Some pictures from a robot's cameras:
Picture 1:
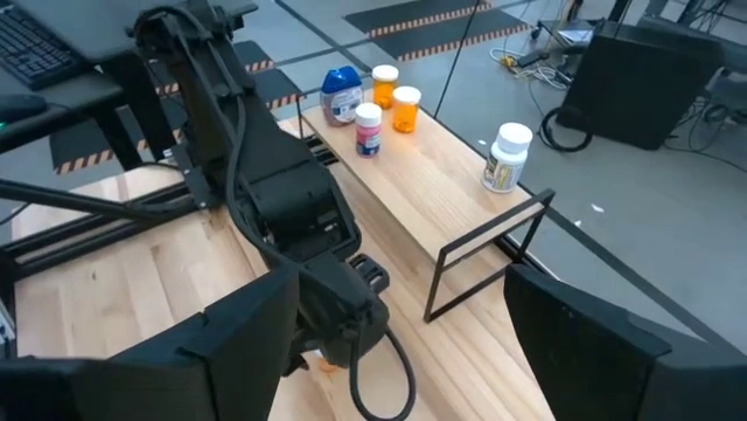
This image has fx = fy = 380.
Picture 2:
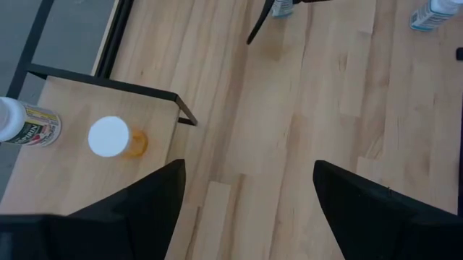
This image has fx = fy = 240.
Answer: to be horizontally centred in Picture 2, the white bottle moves right.
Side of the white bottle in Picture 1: right.
